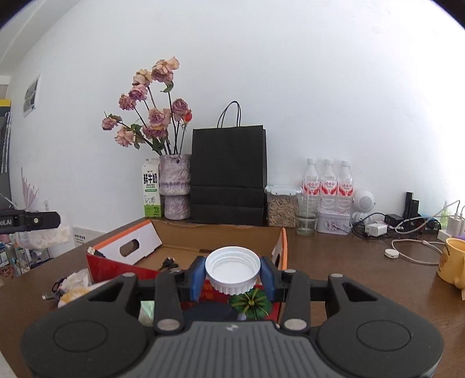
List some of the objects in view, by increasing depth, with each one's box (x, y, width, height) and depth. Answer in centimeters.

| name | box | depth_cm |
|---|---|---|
| pink dried flower | [151, 56, 28, 29] | 48.4 |
| pink dried flower | [128, 84, 20, 17] | 56.0 |
| white power adapter | [365, 223, 22, 14] | 56.4 |
| pink dried flower | [133, 69, 20, 18] | 58.7 |
| pink dried flower | [172, 98, 17, 24] | 61.8 |
| clear plastic bottle | [296, 158, 24, 77] | 61.9 |
| pink dried flower | [119, 94, 17, 16] | 63.7 |
| pink dried flower | [142, 127, 25, 11] | 64.1 |
| pink dried flower | [115, 126, 20, 21] | 64.7 |
| clear plastic bottle | [337, 161, 16, 52] | 66.1 |
| clear food container | [265, 185, 37, 43] | 66.7 |
| clear plastic bottle | [320, 159, 18, 52] | 67.6 |
| pink dried flower | [102, 117, 15, 14] | 67.9 |
| black paper bag | [191, 101, 76, 88] | 67.9 |
| stone flower vase | [159, 154, 32, 66] | 74.2 |
| milk carton | [142, 158, 20, 59] | 81.4 |

